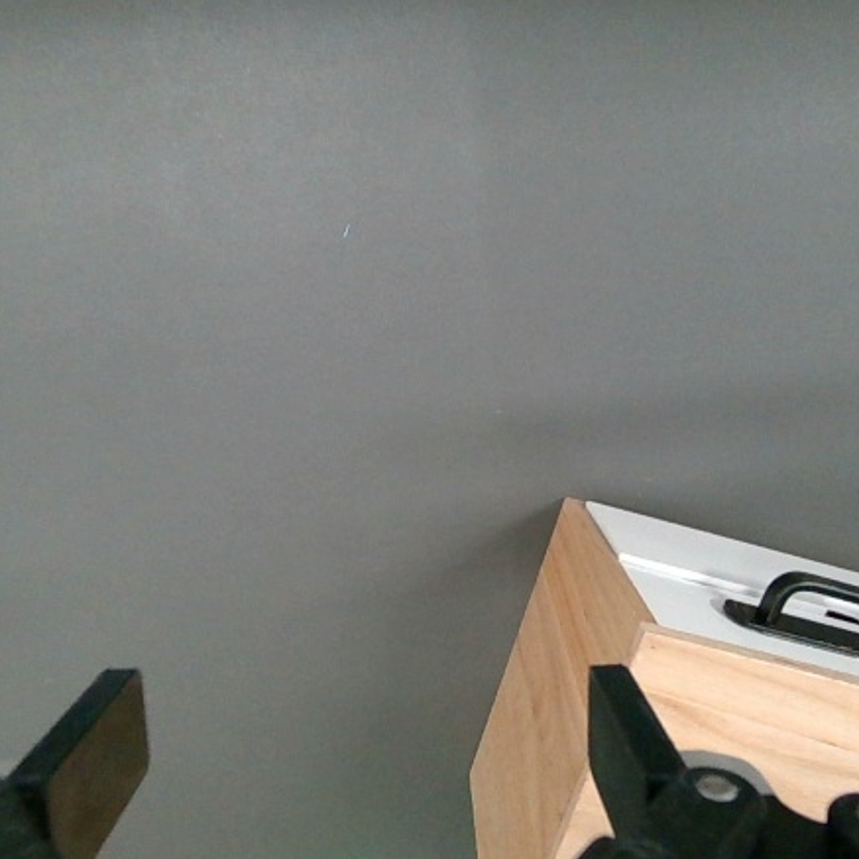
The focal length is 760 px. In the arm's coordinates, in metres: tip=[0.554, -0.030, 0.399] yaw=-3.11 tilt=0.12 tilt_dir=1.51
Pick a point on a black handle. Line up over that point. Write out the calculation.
Black handle: pixel (797, 582)
Where the gripper would land: (408, 400)
Gap right in the picture: about 0.220 m
Gap up in the picture: about -0.081 m
Picture right, in the arm's axes = (cos(yaw), sin(yaw)) = (cos(-3.11), sin(-3.11)) = (-1.000, -0.032)
Picture up, in the arm's axes = (-sin(yaw), cos(yaw)) = (0.032, -1.000)
Move = gap right * picture right + gap up * picture up = 0.220 * (-1.000, -0.032) + (-0.081) * (0.032, -1.000) = (-0.223, 0.074) m
Goal = tip + move = (0.554, -0.030) + (-0.223, 0.074) = (0.331, 0.044) m
Distance to move = sqrt((-0.223)^2 + 0.074^2) = 0.235 m
Lined up before the move (within 0.02 m)? 0.235 >= 0.02, so no
